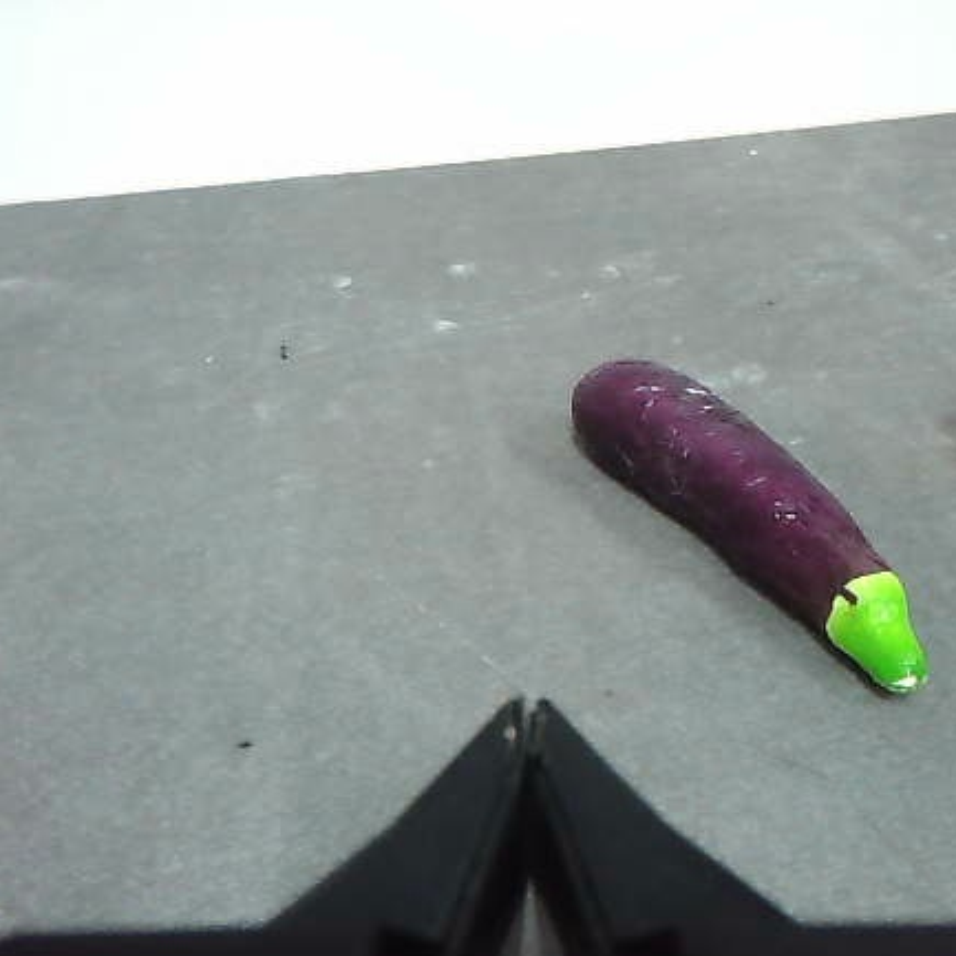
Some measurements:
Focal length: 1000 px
Would cropping away the right half of this picture keep the eggplant in view? Answer: No.
Which way should the camera pan to push the eggplant further from the centre of the view, right or left? Answer: Left.
